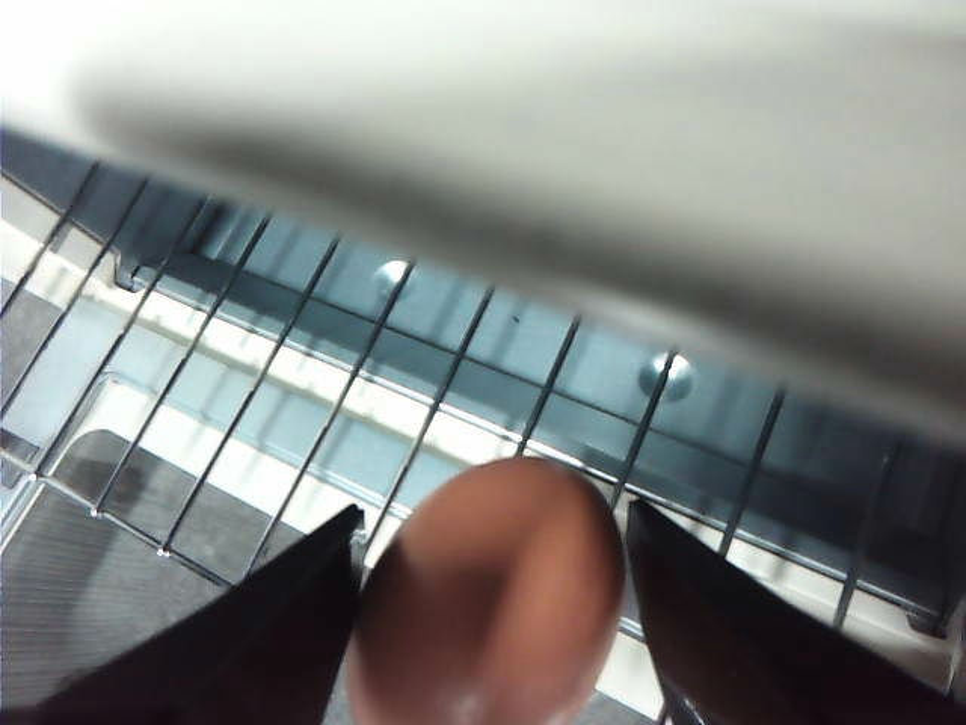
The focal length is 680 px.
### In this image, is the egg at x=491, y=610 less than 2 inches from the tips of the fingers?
Yes.

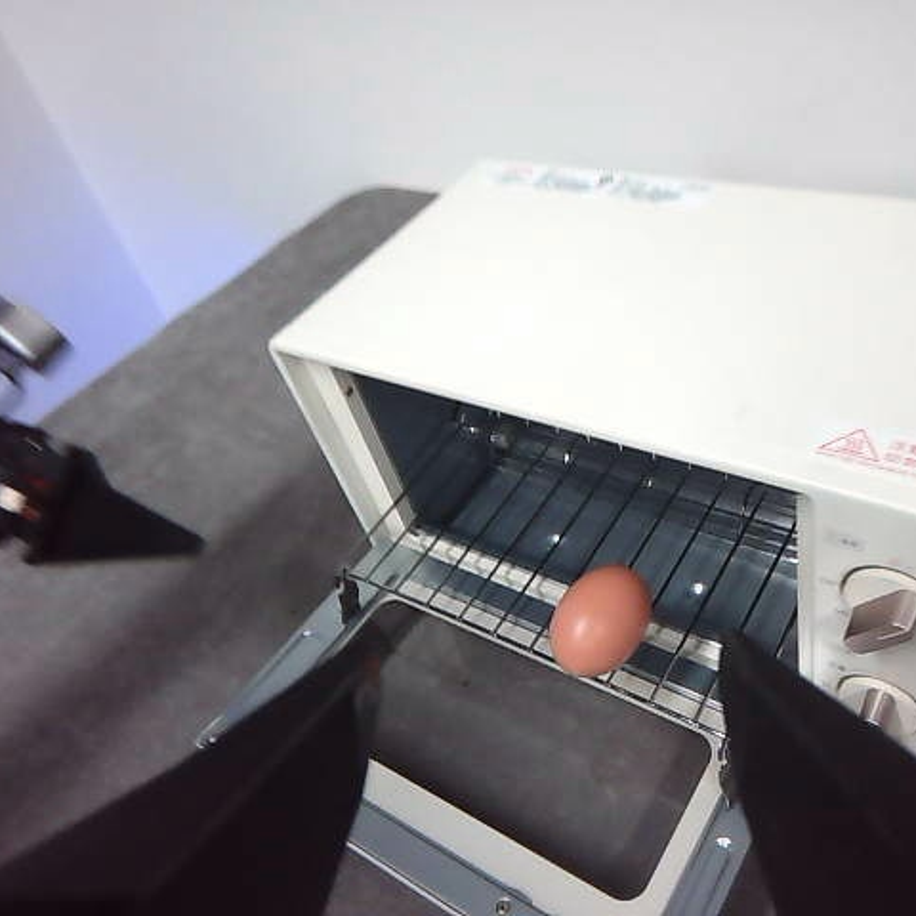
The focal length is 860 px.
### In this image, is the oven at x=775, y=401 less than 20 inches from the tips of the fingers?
Yes.

